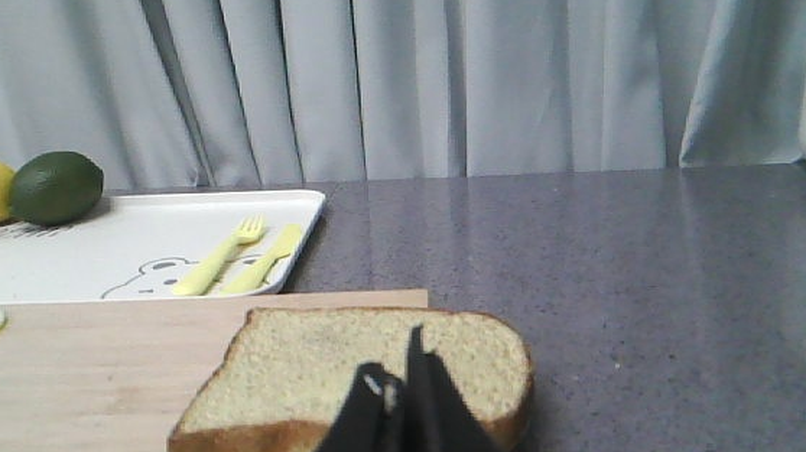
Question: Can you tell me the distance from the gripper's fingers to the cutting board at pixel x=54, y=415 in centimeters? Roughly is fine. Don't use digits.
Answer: Twenty-six centimetres

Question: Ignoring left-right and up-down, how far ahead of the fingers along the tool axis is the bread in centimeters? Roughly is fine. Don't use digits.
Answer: Fourteen centimetres

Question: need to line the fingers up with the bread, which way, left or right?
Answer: Left

